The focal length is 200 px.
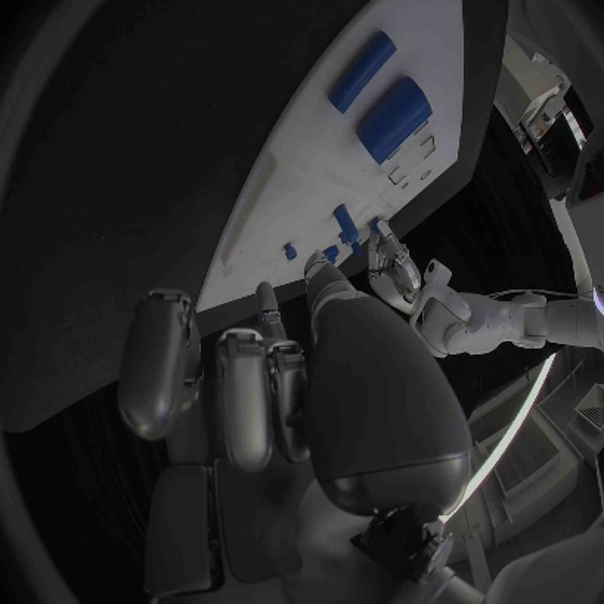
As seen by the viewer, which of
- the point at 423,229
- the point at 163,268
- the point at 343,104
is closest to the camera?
the point at 343,104

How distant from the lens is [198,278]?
219 millimetres

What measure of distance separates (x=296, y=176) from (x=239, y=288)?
0.188 metres

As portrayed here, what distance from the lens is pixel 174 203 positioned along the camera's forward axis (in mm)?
125

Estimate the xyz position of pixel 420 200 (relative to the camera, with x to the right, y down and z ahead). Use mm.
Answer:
(300, -217, 432)

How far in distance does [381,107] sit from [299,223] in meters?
0.125

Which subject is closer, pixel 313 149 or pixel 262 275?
pixel 313 149

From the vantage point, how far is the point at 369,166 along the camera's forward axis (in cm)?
20.7

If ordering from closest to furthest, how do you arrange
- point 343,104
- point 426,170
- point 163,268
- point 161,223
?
point 343,104 < point 161,223 < point 163,268 < point 426,170

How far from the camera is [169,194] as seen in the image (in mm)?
117

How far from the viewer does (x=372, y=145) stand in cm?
13.9

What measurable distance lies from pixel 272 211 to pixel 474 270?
4.744 ft

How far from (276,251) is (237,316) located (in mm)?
221

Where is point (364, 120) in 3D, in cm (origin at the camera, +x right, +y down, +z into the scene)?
(5.2, -12.9, 14.3)

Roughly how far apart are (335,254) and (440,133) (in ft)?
0.828

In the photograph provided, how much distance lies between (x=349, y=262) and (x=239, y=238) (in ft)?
1.489

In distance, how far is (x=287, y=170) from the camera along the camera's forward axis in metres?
0.138

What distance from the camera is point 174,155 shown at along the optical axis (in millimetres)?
99

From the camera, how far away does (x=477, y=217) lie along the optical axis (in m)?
1.002

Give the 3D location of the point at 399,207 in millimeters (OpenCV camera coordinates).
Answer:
(209, -168, 382)

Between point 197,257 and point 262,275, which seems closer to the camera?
point 197,257

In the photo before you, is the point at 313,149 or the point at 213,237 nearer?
the point at 313,149

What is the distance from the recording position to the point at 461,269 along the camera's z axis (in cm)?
101.4
